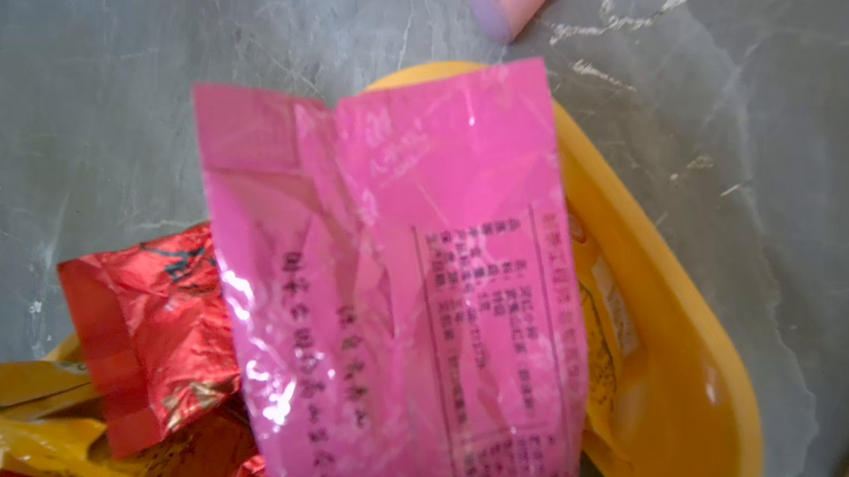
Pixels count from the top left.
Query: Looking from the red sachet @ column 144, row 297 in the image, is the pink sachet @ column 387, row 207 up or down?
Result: Up.
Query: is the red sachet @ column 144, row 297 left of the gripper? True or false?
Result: True.
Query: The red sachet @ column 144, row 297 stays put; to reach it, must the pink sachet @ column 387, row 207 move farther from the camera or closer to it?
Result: Farther.
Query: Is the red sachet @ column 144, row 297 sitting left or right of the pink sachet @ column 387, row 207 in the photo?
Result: Left.
